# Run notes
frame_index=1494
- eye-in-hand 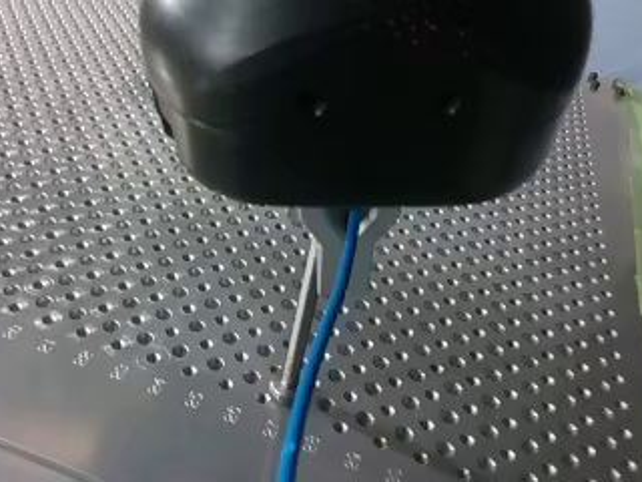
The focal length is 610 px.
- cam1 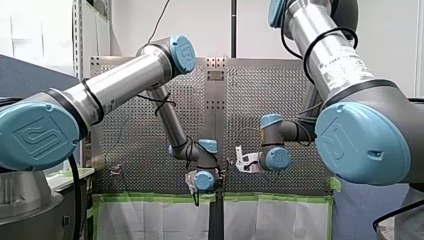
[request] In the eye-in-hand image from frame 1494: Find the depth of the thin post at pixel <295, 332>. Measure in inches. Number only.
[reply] 10.9
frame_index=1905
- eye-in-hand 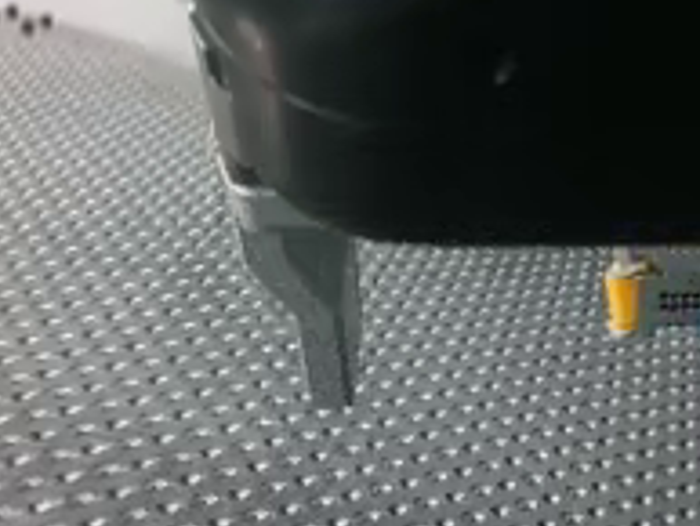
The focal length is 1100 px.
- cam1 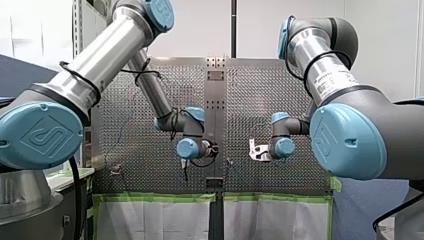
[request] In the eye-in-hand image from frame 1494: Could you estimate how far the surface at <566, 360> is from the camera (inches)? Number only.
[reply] 14.1
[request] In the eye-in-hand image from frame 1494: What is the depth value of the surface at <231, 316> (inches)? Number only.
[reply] 13.3
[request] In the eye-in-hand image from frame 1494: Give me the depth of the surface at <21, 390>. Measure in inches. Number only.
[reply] 10.9
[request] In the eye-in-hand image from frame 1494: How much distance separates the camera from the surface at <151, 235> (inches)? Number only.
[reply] 15.2
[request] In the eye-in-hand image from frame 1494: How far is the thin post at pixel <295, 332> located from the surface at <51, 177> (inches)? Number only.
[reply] 9.3
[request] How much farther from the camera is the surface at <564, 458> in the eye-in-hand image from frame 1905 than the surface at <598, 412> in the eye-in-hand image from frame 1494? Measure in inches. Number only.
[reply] 6.3
